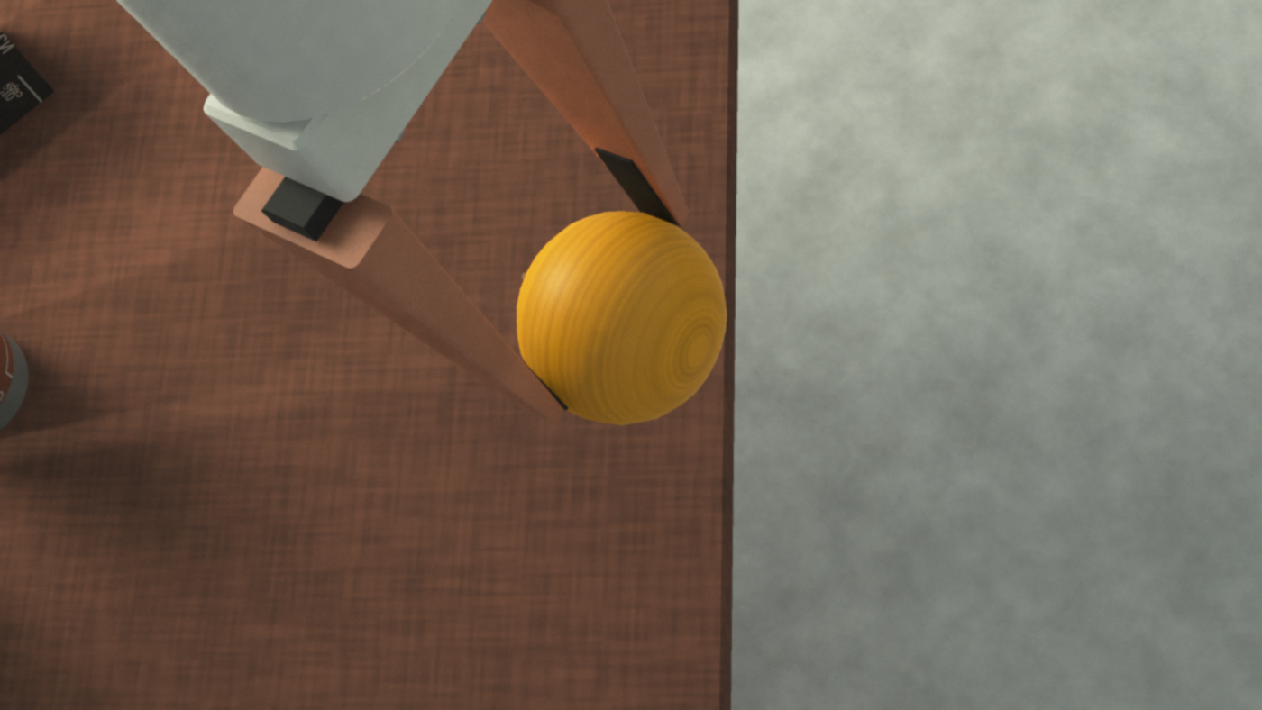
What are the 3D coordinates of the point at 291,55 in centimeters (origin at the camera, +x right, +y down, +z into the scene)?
(-6.8, -6.0, 35.5)

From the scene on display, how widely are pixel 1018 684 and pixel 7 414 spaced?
96.5cm

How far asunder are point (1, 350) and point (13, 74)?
154 millimetres

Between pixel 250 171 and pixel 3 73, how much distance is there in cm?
13.6

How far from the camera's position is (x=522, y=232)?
862 mm

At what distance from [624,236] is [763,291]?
1.24 meters

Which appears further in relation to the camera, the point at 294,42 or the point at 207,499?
the point at 207,499

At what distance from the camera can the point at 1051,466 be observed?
160.9cm

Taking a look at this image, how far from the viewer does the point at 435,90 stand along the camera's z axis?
2.957 ft

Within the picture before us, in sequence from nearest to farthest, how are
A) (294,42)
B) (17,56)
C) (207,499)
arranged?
(294,42) < (207,499) < (17,56)

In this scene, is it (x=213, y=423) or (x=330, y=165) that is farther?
(x=213, y=423)

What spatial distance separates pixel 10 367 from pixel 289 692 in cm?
21.7

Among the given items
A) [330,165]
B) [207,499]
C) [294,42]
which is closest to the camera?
[294,42]

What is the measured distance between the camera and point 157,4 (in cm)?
34.4

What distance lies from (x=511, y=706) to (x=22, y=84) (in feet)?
1.38

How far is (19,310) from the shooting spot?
89.1 centimetres

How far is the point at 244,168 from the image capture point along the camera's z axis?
90.2 cm

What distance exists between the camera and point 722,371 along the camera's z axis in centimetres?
81.8

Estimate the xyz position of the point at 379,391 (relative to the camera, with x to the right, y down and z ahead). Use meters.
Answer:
(-0.119, 0.017, 0.842)

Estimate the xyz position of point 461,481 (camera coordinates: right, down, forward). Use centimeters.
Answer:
(-7.8, 5.8, 81.8)

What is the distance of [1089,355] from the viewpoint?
1643 mm

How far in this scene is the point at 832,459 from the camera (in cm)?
164.4
